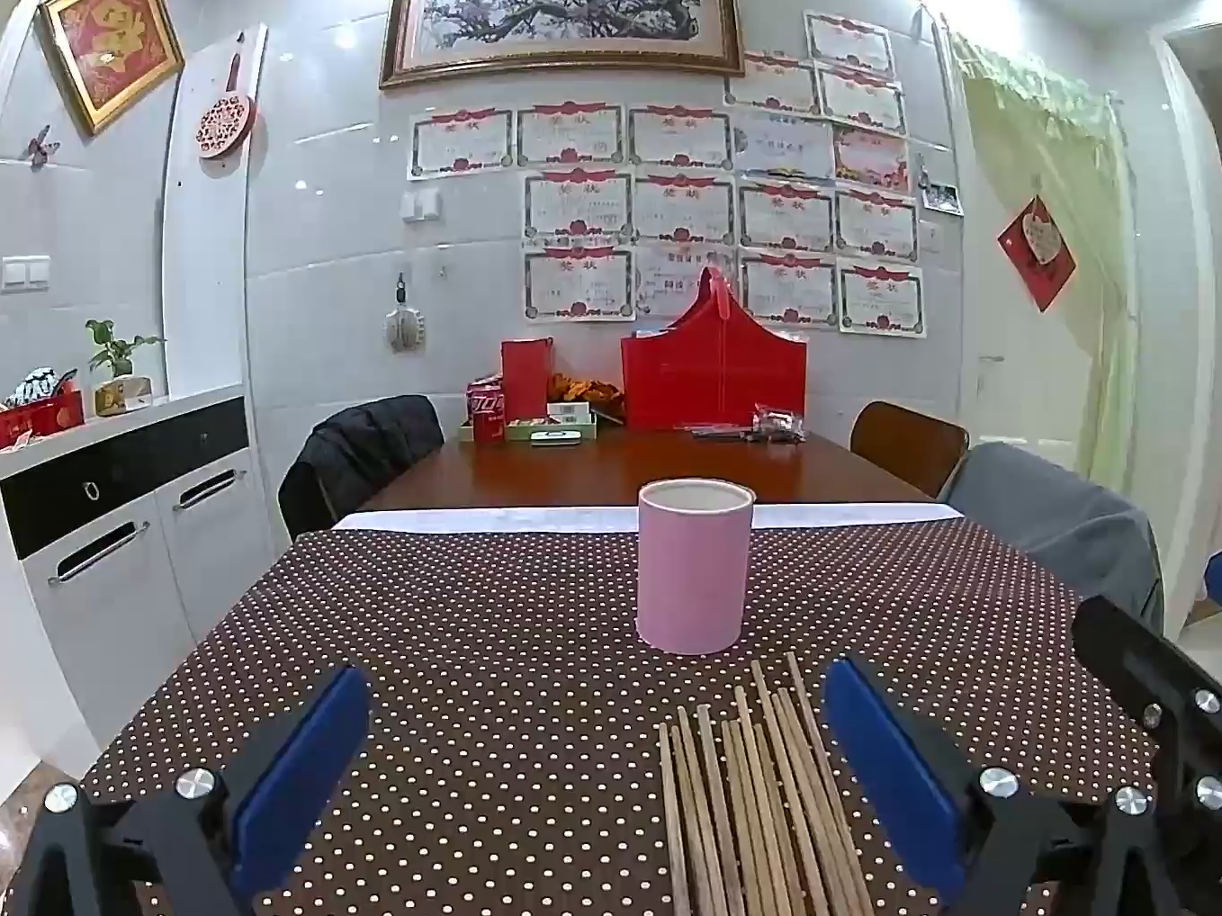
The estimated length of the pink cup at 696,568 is five inches.
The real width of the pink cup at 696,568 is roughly three inches.
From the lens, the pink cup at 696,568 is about fifteen inches away.
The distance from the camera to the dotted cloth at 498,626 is seventeen inches.
